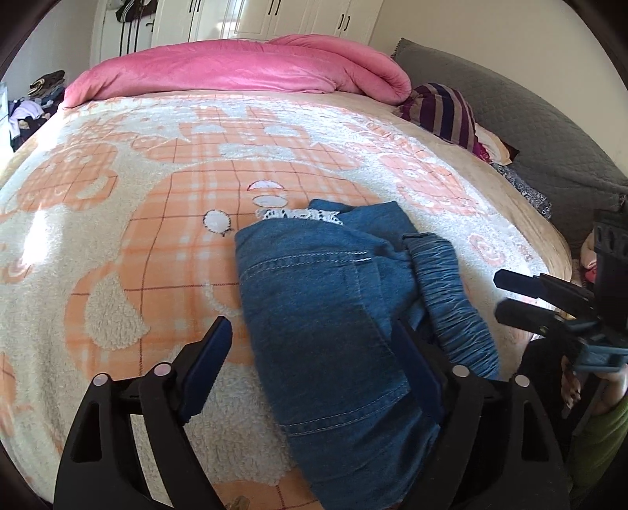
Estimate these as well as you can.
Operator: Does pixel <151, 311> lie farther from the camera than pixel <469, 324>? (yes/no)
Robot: Yes
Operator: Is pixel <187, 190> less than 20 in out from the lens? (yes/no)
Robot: Yes
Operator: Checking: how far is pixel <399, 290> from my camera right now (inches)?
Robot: About 5.6 in
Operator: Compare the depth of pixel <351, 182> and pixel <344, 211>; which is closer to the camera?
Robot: Pixel <344, 211>
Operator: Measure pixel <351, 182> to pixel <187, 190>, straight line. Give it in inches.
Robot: About 8.2 in
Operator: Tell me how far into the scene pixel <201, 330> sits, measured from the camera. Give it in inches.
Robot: About 5.4 in
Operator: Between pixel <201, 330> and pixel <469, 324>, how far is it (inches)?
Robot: About 6.4 in
